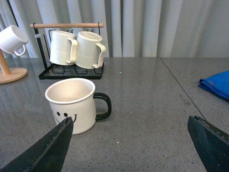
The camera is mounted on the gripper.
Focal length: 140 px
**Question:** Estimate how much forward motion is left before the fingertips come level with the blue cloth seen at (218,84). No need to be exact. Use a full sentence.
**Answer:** In the gripper's forward direction, the gap from the tips to the blue cloth seen at (218,84) measures 27 centimeters.

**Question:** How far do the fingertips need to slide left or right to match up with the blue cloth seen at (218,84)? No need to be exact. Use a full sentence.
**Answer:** Taken left-right from the claw, the blue cloth seen at (218,84) is located 28 centimeters right.

